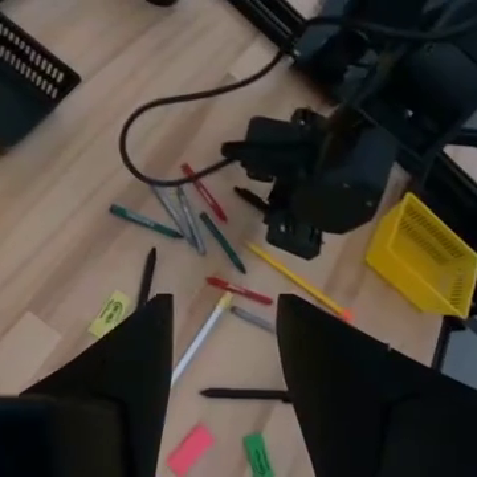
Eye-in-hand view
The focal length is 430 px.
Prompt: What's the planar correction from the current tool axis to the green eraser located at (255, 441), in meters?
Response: Right: 0.06 meters / down: 0.30 meters.

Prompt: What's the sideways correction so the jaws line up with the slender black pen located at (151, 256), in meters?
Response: Left: 0.05 meters.

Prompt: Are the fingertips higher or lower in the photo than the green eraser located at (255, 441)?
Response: Higher.

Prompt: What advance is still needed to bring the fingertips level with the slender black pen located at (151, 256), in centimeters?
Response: Approximately 34 centimeters.

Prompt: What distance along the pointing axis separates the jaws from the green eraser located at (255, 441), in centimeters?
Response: Approximately 25 centimeters.

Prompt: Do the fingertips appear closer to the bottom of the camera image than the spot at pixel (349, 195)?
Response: Yes.

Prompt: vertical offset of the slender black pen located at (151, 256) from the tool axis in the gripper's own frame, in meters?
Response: Down: 0.12 meters.

